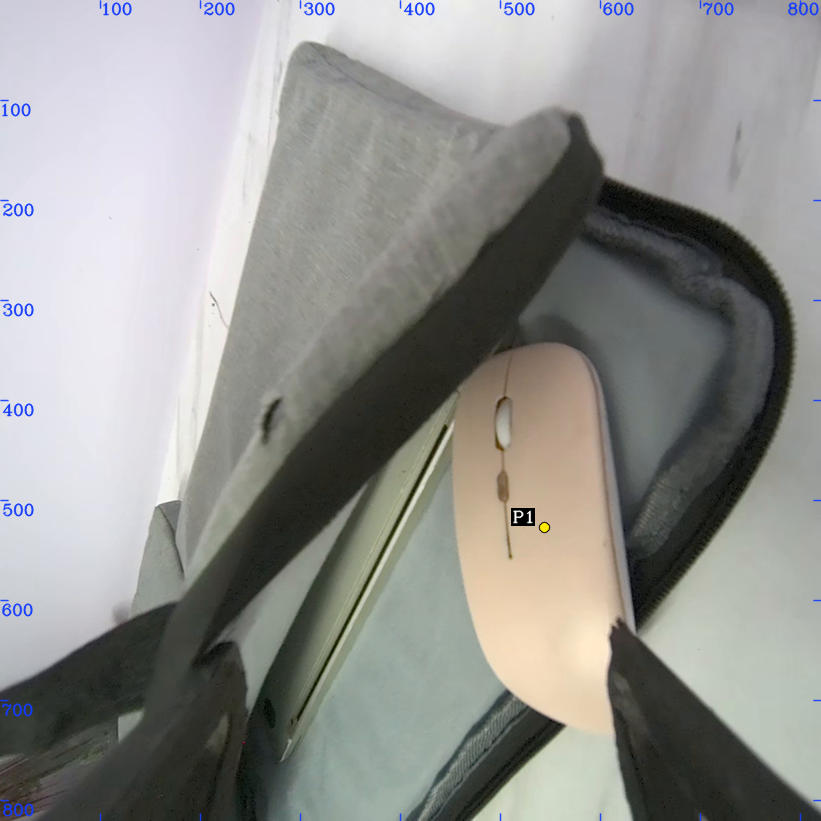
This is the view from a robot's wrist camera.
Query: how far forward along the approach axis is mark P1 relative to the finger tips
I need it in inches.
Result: 1.7 inches
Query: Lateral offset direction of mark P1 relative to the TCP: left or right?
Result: Right
